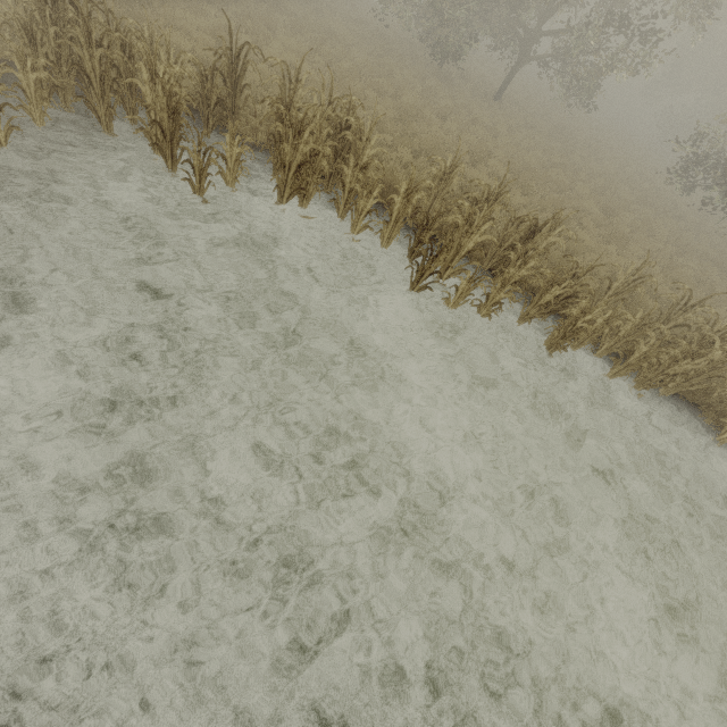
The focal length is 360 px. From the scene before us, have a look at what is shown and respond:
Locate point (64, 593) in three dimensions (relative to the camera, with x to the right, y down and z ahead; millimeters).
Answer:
(-2446, 1880, 2971)

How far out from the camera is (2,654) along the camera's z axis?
8.72 ft

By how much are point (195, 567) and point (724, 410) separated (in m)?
10.5

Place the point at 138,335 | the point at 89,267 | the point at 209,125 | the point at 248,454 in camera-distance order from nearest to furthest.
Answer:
the point at 248,454 < the point at 138,335 < the point at 89,267 < the point at 209,125

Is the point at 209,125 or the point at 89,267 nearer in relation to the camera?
the point at 89,267

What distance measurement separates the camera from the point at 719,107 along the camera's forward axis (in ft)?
112

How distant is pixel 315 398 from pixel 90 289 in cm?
324

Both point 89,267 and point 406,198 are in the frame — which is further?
point 406,198

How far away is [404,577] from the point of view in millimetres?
4070

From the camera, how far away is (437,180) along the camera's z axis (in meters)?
7.95

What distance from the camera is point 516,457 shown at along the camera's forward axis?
5.70 metres

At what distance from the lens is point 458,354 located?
664 cm

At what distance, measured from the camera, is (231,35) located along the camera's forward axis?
7.09 metres

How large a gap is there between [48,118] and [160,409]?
6.25 metres

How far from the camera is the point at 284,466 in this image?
432 centimetres

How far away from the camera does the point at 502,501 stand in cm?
514

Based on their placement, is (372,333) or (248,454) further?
(372,333)

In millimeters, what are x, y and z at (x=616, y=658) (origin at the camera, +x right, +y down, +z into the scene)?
(3050, 3557, 4387)

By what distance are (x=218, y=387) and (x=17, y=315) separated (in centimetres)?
235

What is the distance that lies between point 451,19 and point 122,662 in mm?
24811

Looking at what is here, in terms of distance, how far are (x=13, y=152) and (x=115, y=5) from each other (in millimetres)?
6294

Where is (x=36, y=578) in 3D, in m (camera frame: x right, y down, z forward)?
(-2.66, 1.75, 2.96)

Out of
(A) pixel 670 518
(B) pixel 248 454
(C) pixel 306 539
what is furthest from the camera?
(A) pixel 670 518
